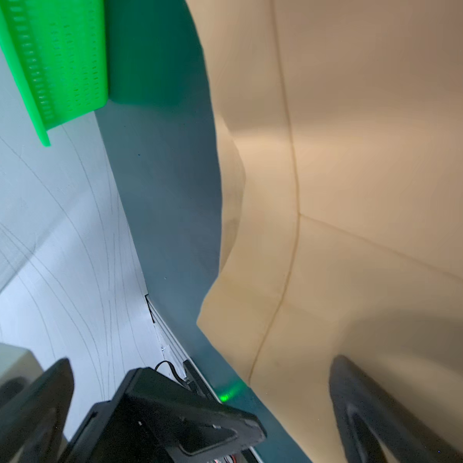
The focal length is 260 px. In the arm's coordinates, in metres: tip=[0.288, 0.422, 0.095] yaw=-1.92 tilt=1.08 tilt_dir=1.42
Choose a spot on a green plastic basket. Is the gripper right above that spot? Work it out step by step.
Green plastic basket: at (49, 34)
Spot straight below the gripper: (333, 290)
Gap right in the image: about -0.261 m
Gap up in the image: about 0.085 m
Image right, in the arm's axes = (cos(yaw), sin(yaw)) = (cos(-1.92), sin(-1.92)) = (-0.342, -0.940)
Image up, in the arm's axes = (-sin(yaw), cos(yaw)) = (0.940, -0.342)
Move = gap right * image right + gap up * image up = -0.261 * (-0.342, -0.940) + 0.085 * (0.940, -0.342) = (0.169, 0.216) m
New position = tip + move = (0.288, 0.422) + (0.169, 0.216) = (0.457, 0.638) m
Length of the move = sqrt(0.169^2 + 0.216^2) = 0.274 m
Lined up (within 0.02 m)? 0.274 >= 0.02, so no
